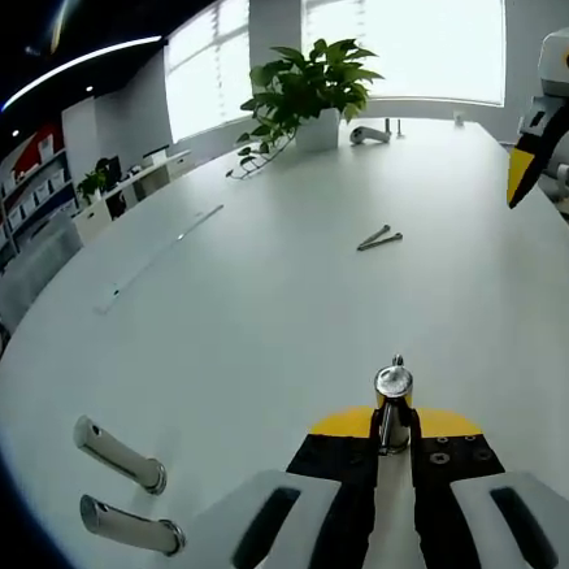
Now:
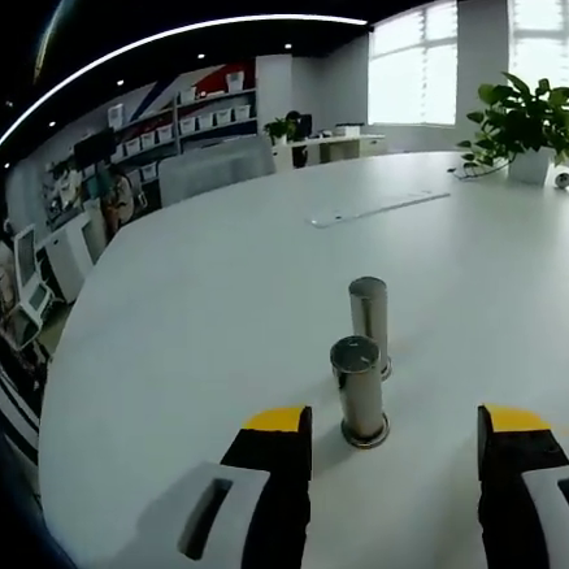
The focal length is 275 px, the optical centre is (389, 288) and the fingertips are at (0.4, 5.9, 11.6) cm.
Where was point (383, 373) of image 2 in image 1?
[154, 487]
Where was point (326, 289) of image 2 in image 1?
[115, 386]
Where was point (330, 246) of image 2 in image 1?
[113, 328]
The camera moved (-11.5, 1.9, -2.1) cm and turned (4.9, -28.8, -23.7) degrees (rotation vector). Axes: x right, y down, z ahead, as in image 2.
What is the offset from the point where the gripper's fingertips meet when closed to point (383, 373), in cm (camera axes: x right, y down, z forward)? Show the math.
Same point in image 1: (154, 487)
Lens distortion: too large to triangulate
Depth by eye ≈ 16.9 cm
Right of the camera ≈ -0.4 cm
Down from the camera ≈ 5.4 cm
Offset = (right, down, depth) − fingertips = (-0.4, 5.4, 16.9) − (0.4, 5.9, 11.6) = (-0.8, -0.5, 5.3) cm
Would closing now pinch that exact spot? no
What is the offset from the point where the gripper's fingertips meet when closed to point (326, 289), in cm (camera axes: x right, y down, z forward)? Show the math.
Same point in image 1: (115, 386)
Lens distortion: too large to triangulate
Depth by eye ≈ 25.0 cm
Right of the camera ≈ -5.9 cm
Down from the camera ≈ 0.0 cm
Offset = (right, down, depth) − fingertips = (-5.9, 0.0, 25.0) − (0.4, 5.9, 11.6) = (-6.3, -5.9, 13.4) cm
Would closing now pinch that exact spot? no
